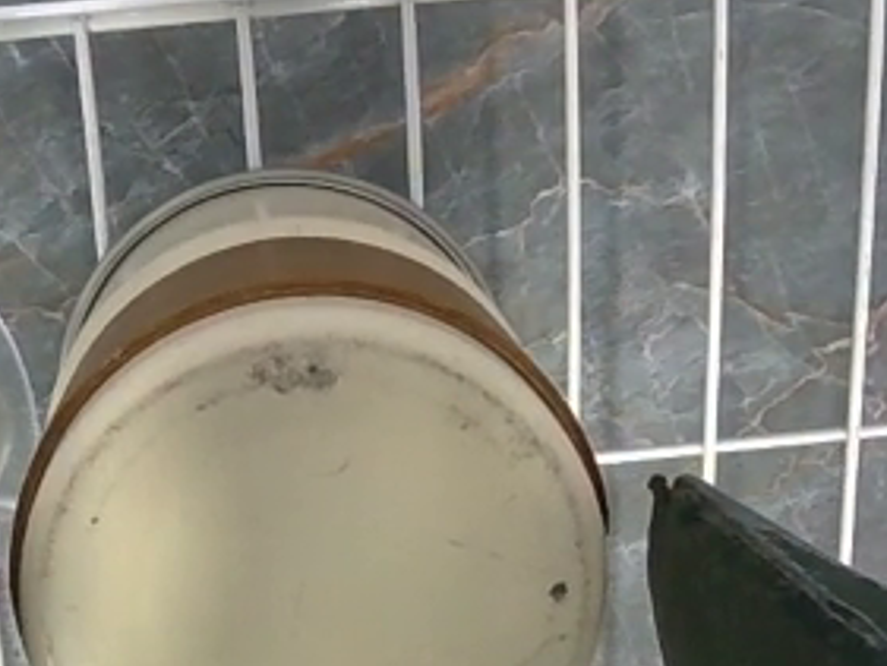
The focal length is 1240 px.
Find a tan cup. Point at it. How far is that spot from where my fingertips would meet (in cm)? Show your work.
Where the fingertips would meet: pixel (316, 519), depth ≈ 14.9 cm
Tan cup: pixel (310, 661), depth ≈ 13.4 cm
Ahead = object depth - fingertip depth = 13.4 - 14.9 = -1.5 cm
Right of the fingertips ≈ 0.0 cm
Down from the fingertips ≈ 1.4 cm
Distance = √(ahead² + right² + down²) = √((-1.5)² + 0.0² + 1.4²) = 2.1 cm
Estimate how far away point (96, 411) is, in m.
0.128
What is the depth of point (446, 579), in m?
0.132
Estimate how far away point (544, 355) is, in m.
0.264
